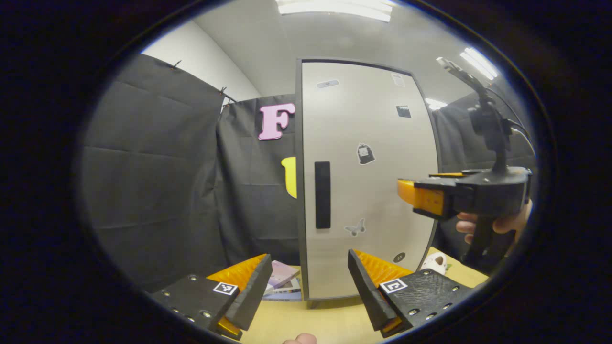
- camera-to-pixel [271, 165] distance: 40.5 in
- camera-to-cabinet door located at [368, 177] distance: 12.8 in
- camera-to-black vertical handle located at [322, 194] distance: 12.7 in
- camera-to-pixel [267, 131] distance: 42.6 in
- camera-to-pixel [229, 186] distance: 38.1 in
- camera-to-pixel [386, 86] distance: 13.0 in
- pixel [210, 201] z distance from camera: 34.6 in
